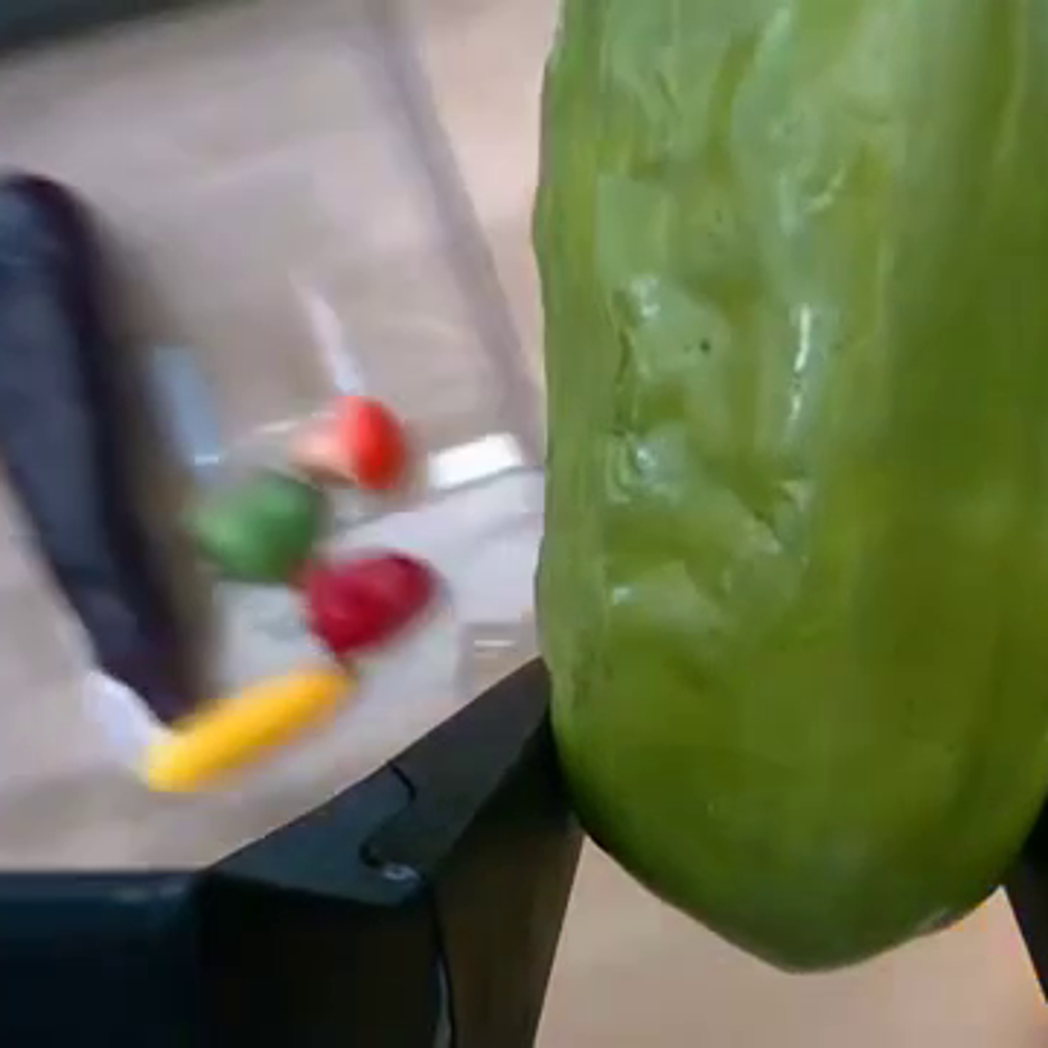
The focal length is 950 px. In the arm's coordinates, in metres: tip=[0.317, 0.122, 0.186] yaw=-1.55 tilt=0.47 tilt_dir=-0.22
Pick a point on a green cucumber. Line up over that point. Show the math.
Green cucumber: at (851, 438)
Spot straight below the gripper: (756, 698)
Error right in the image: about -0.003 m
Error up in the image: about 0.020 m
Image right, in the arm's axes = (cos(yaw), sin(yaw)) = (cos(-1.55), sin(-1.55)) = (0.021, -1.000)
Image up, in the arm's axes = (-sin(yaw), cos(yaw)) = (1.000, 0.021)
Move = error right * image right + error up * image up = -0.003 * (0.021, -1.000) + 0.020 * (1.000, 0.021) = (0.020, 0.003) m
New position = tip + move = (0.317, 0.122) + (0.020, 0.003) = (0.337, 0.125) m
Distance to move = sqrt(0.020^2 + 0.003^2) = 0.02022 m
Lined up before moving (within 0.02 m)? 0.02022 >= 0.02, so no
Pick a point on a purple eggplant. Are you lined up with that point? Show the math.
Purple eggplant: at (53, 423)
Spot straight below the gripper: (756, 698)
Error right in the image: about -0.163 m
Error up in the image: about 0.067 m
Image right, in the arm's axes = (cos(yaw), sin(yaw)) = (cos(-1.55), sin(-1.55)) = (0.021, -1.000)
Image up, in the arm's axes = (-sin(yaw), cos(yaw)) = (1.000, 0.021)
Move = error right * image right + error up * image up = -0.163 * (0.021, -1.000) + 0.067 * (1.000, 0.021) = (0.064, 0.164) m
New position = tip + move = (0.317, 0.122) + (0.064, 0.164) = (0.381, 0.286) m
Distance to move = sqrt(0.064^2 + 0.164^2) = 0.176 m
Lined up (within 0.02 m)? 0.176 >= 0.02, so no
